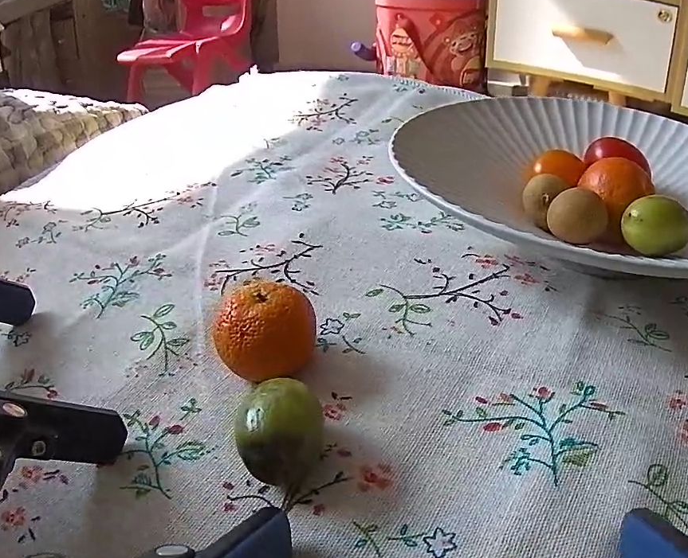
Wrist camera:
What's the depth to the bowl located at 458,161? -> Around 11.7 in.
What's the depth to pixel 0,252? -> Around 12.0 in.
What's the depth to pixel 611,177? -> Around 9.6 in.
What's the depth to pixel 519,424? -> Around 6.9 in.
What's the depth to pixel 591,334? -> Around 8.0 in.
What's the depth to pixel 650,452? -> Around 6.2 in.
